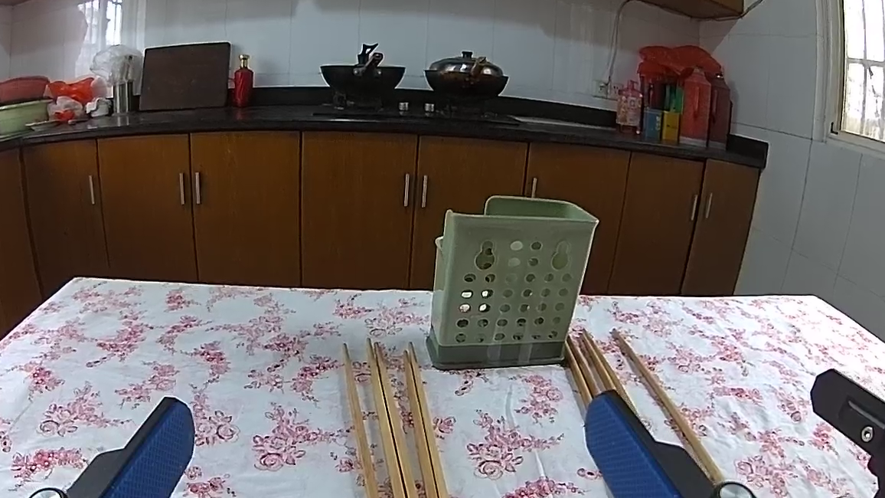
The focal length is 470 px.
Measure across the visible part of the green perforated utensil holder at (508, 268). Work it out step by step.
True size ≈ 15.1 cm
Edges: (505, 365), (519, 197)
Size in the image = √((519 − 505)² + (365 − 197)²) = 169 px
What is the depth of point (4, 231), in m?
1.274
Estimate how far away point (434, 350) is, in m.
0.407
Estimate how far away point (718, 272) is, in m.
1.696
